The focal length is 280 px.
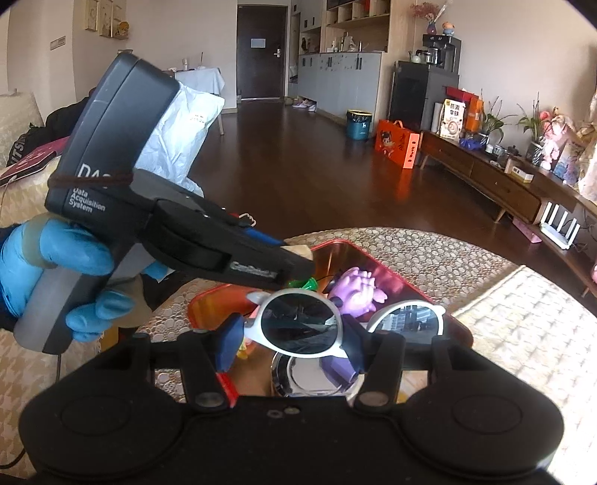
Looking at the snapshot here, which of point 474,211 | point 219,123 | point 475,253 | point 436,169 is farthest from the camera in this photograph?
point 219,123

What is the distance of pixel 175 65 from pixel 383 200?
10.907ft

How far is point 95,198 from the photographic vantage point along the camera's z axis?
0.295 feet

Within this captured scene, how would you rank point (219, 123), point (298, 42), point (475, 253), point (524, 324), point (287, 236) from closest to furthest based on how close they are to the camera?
point (524, 324) → point (475, 253) → point (287, 236) → point (219, 123) → point (298, 42)

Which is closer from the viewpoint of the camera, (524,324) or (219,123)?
(524,324)

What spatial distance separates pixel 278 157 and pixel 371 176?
0.749m

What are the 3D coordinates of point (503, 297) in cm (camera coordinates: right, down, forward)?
(29.8, 6.0, 30.7)

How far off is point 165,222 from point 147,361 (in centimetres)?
5.9

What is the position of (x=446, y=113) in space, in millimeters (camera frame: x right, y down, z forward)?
(1146, -1058, 1652)

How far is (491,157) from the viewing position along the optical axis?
145.2 cm

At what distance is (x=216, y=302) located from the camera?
24.1 cm

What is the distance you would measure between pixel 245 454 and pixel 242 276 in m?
0.095

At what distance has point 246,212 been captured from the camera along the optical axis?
145.2 centimetres

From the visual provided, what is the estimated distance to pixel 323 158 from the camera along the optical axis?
2.138m

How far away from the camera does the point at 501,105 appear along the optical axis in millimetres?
1383

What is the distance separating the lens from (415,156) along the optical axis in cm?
198.9

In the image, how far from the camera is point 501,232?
1.392 metres

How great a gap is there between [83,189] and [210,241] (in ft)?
0.196

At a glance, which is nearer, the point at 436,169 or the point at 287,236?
the point at 287,236

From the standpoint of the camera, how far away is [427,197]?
1.675 m

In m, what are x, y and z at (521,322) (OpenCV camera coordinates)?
(0.305, 0.091, 0.270)

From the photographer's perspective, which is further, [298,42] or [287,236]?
[298,42]

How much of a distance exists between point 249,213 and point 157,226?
53.71 inches
